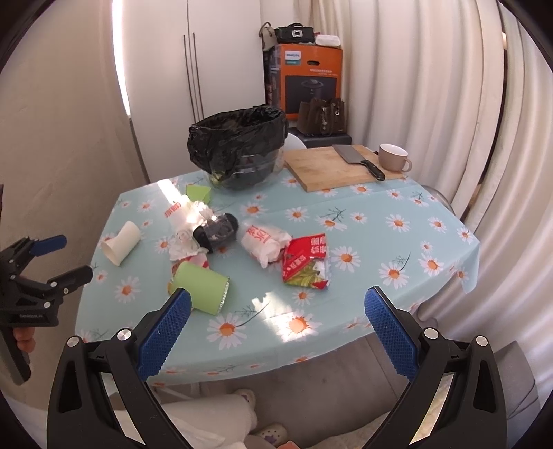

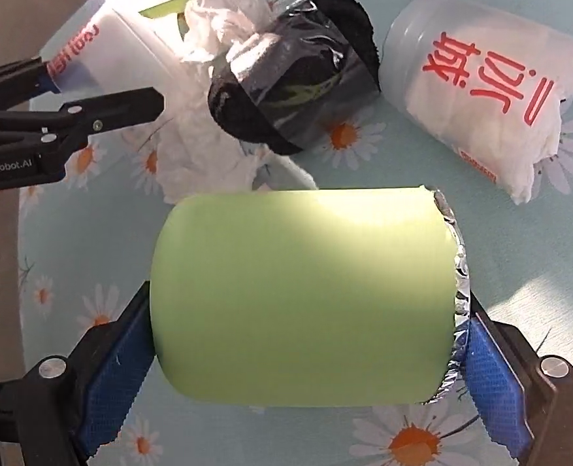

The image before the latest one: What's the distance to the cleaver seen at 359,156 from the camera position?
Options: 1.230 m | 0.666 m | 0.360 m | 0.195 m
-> 0.666 m
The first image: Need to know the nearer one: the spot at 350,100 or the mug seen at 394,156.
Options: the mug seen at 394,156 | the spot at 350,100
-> the mug seen at 394,156
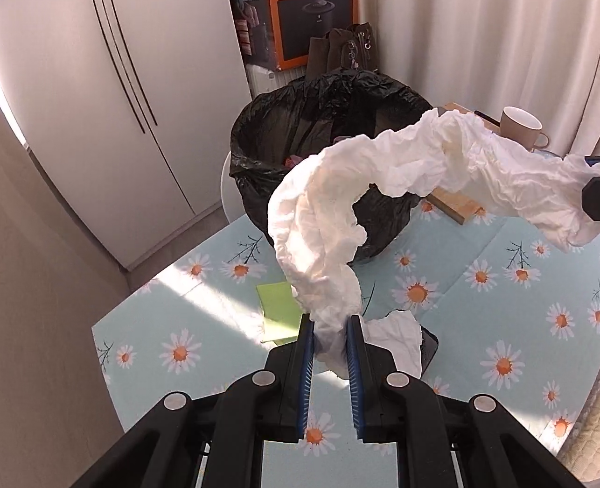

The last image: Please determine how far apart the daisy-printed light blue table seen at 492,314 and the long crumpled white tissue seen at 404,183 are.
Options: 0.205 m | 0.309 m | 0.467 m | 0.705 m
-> 0.309 m
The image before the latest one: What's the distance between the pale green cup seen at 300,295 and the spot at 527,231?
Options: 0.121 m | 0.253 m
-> 0.121 m
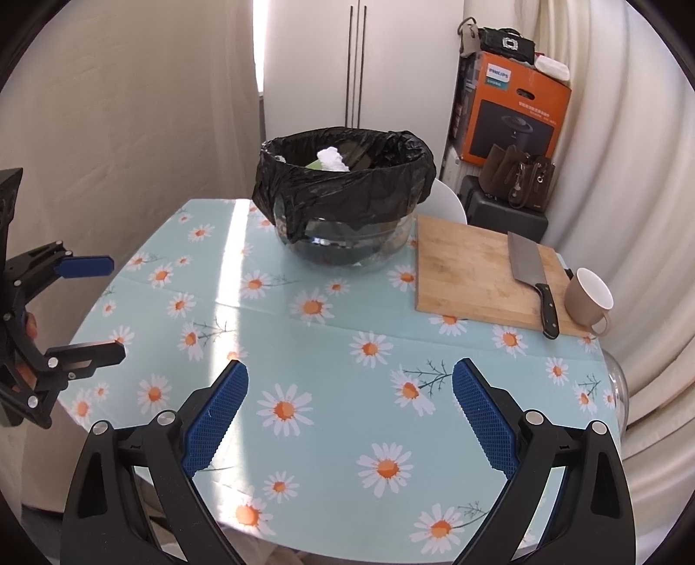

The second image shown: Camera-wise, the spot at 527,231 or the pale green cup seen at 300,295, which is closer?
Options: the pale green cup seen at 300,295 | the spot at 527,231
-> the pale green cup seen at 300,295
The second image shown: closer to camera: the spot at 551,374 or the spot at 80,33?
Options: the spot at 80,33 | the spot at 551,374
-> the spot at 551,374
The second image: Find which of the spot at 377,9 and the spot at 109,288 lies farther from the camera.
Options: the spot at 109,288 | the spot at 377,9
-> the spot at 109,288
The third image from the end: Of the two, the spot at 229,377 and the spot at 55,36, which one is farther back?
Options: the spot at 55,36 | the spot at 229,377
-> the spot at 55,36
